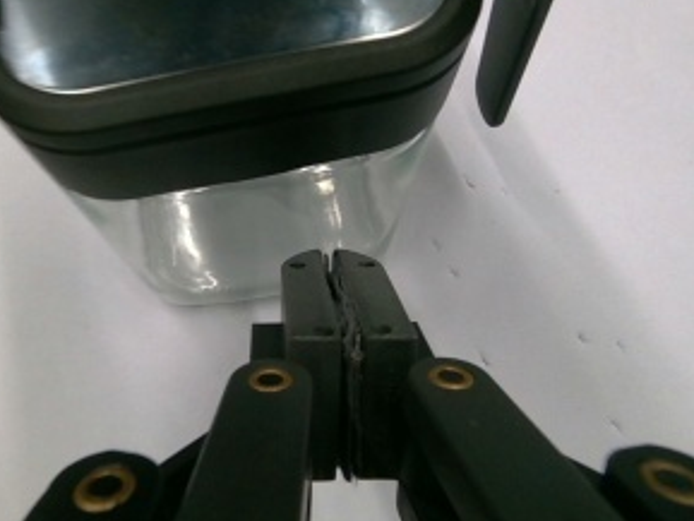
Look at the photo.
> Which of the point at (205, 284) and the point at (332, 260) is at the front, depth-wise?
point at (332, 260)
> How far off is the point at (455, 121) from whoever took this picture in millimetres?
174
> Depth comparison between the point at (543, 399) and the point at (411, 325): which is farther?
point at (543, 399)
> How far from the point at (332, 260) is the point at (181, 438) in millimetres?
64
